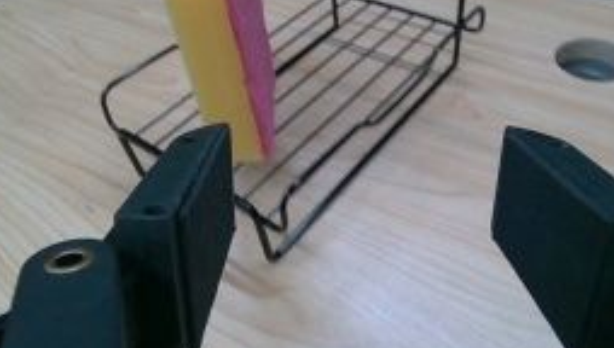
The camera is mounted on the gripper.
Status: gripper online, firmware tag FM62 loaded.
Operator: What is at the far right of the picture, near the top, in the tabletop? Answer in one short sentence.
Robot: It is a round hole in the tabletop.
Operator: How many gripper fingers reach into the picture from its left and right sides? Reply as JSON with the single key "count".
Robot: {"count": 2}
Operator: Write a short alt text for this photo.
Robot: Robot gripper facing a sponge on a wire rack
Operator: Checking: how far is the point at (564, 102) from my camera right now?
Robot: 0.324 meters
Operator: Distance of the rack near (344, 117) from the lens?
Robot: 0.344 meters
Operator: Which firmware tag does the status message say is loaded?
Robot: FM62
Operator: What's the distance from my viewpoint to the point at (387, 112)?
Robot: 0.339 meters
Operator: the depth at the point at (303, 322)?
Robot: 0.250 meters
